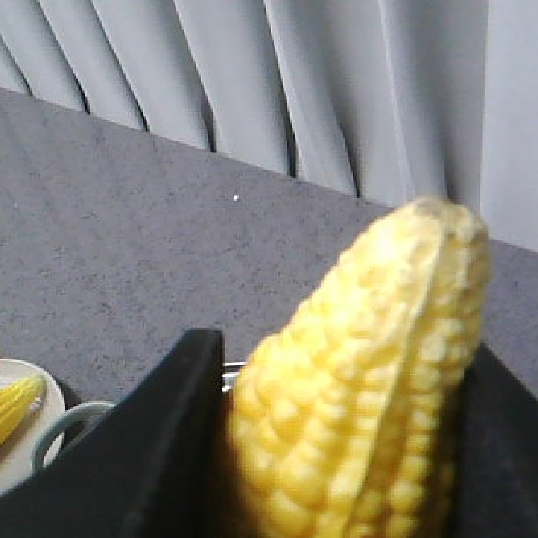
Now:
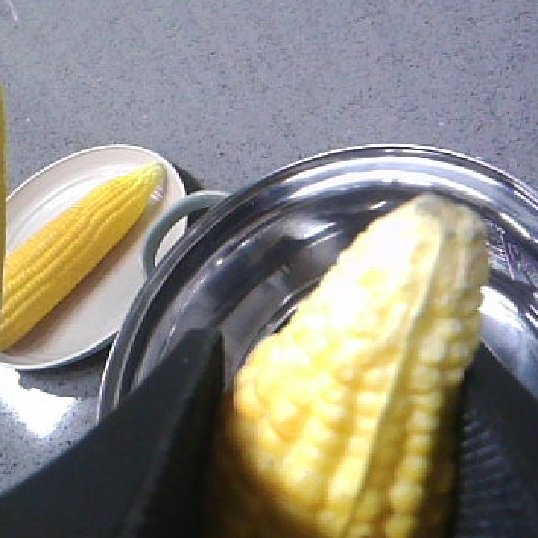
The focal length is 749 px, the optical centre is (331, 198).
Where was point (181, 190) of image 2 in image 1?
[60, 401]
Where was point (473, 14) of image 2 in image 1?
[319, 251]
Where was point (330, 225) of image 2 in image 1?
hidden
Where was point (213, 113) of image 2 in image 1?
[93, 329]
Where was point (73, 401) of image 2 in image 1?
out of view
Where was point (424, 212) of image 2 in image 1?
moved
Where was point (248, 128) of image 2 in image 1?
[124, 343]
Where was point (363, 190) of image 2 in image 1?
hidden
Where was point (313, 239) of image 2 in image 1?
hidden
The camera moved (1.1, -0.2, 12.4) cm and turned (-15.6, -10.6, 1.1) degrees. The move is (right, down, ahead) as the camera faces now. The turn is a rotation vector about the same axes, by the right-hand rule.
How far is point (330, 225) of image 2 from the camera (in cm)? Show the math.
Same point in image 1: hidden, so can't triangulate
Depth by eye ≈ 41.0 cm
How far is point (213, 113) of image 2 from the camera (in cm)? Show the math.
Same point in image 1: (93, 329)
Lens distortion: small
With the camera's turn undone = (93, 329) rotated by (15.6, 10.6, -1.1) degrees = (242, 125)
Disparity in x = 242 - 213 = 29 px
Pixels from centre = 242 - 331 = -89 px
Depth = (focal length × move right - pixels from centre × move ahead) / disparity = (749 × 1.1 - (-89) × 12.4) / 29 = (823.9 - (-1103.6)) / 29 = 1927.5 / 29 = 66.5 cm
